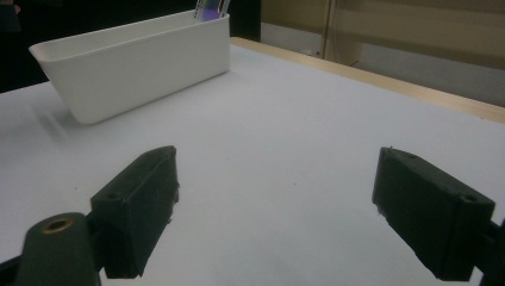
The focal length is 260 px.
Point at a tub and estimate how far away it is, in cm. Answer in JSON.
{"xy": [137, 58], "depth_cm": 34.1}
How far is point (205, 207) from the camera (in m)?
0.234
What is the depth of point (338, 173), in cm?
26.0
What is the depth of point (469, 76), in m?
1.728
